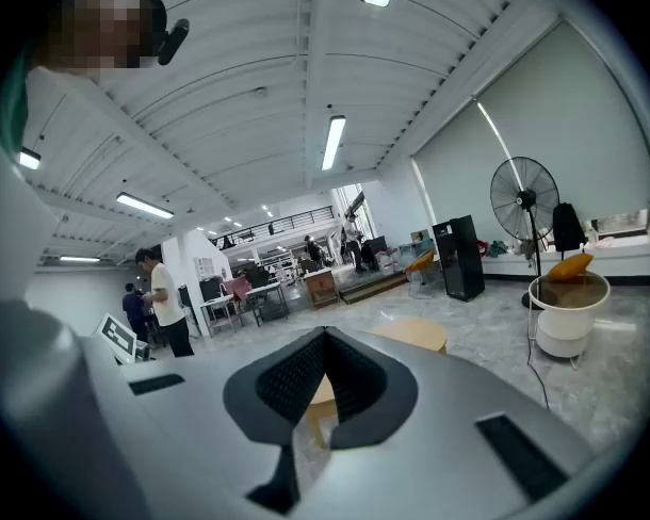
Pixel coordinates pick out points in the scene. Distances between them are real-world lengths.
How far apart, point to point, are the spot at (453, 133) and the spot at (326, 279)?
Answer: 12.2 feet
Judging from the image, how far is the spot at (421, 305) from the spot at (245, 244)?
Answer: 21.2 feet or so.
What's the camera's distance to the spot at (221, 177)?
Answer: 8.0 feet or so.
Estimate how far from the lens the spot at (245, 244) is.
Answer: It's 20.8 feet away.
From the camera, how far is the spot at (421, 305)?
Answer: About 7.1 feet from the camera.
